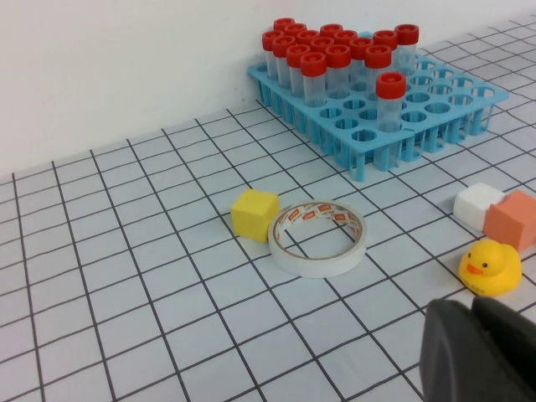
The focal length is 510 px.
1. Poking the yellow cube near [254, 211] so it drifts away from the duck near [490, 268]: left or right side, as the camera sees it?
Right
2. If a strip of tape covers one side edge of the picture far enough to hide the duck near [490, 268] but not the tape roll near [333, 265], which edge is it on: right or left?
Right
